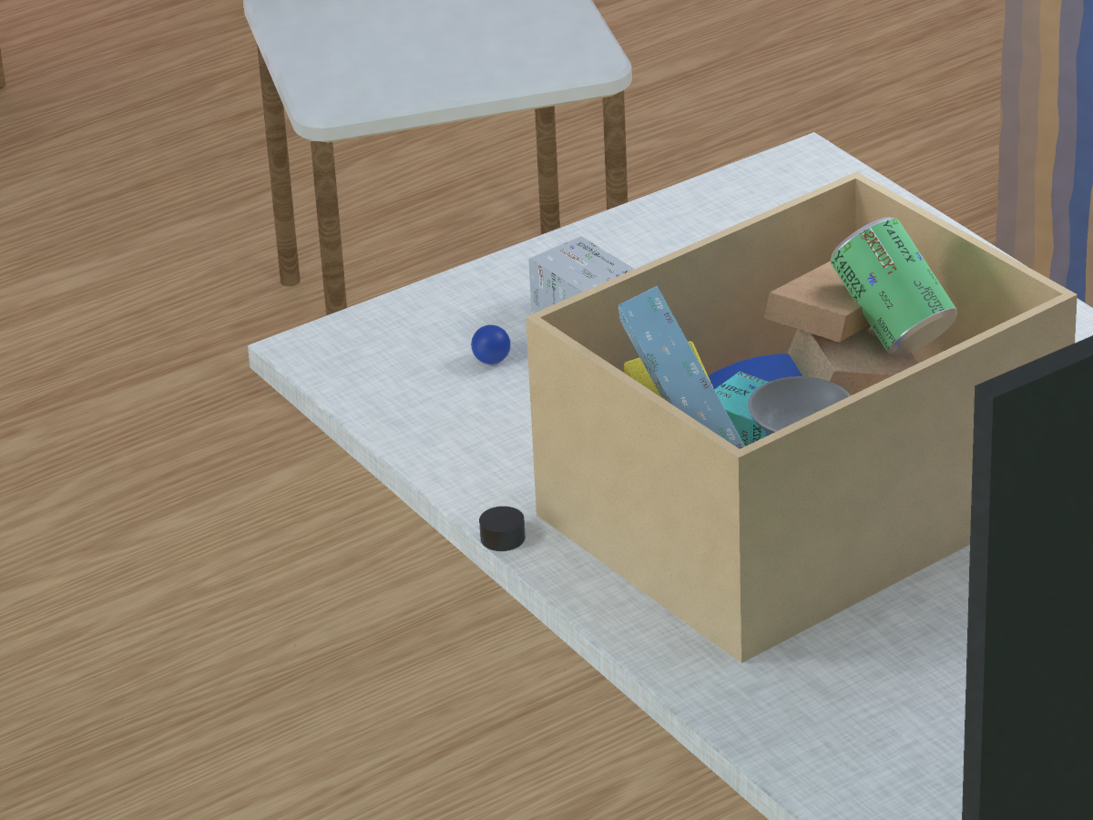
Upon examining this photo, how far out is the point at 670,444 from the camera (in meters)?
3.069

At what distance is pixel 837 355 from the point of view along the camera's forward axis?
3203mm

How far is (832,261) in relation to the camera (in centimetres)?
323.4

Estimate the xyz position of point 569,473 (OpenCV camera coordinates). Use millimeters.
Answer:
(21, 58, 3232)

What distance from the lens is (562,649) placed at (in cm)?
421.3

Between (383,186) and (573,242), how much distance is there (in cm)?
160.5

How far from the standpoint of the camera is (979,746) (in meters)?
2.624

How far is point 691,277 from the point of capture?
3291mm

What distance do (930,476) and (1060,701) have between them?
1.761 ft

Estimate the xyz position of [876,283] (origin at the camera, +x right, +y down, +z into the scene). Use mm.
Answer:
(300, -115, 3198)

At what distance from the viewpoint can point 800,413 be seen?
10.418 feet

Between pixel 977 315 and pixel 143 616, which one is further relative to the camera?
pixel 143 616

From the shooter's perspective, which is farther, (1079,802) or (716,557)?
(716,557)

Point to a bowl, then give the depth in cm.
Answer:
[791,401], 318.6 cm

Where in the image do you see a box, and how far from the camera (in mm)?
[817, 305], 3193 mm

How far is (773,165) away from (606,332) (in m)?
0.656

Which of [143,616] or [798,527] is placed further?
[143,616]

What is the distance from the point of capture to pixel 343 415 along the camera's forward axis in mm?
3467

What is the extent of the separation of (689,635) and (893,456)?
0.242 meters
